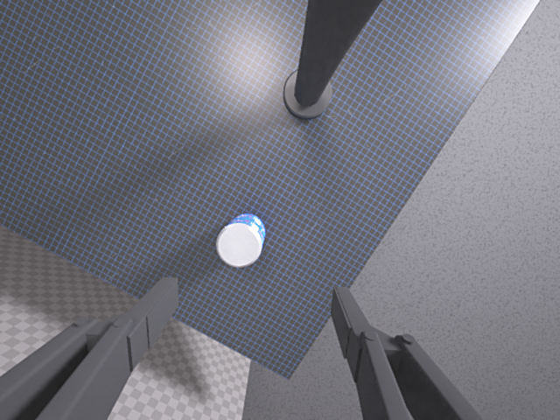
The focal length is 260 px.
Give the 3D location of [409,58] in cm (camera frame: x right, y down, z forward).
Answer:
(24.4, -28.5, 48.4)

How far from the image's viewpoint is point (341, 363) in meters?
1.405

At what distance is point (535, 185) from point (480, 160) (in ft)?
1.019

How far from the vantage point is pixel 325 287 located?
542mm

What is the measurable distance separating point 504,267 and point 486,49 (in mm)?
1300

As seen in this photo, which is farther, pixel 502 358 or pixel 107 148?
pixel 502 358

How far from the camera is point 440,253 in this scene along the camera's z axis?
1.326m

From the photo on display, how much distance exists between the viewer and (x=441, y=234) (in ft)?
4.310

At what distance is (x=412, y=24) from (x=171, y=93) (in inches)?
18.35

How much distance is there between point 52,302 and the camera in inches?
29.08

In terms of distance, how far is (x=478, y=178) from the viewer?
1.277 m

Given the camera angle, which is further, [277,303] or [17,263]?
[17,263]

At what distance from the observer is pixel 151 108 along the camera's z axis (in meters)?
0.494

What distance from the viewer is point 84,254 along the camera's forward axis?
0.531 m

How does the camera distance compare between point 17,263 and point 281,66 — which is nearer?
point 281,66

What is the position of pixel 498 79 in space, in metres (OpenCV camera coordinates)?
(1.029, -0.616, 1.217)

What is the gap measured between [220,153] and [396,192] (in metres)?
0.359

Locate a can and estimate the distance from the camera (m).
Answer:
(241, 241), 0.416 m
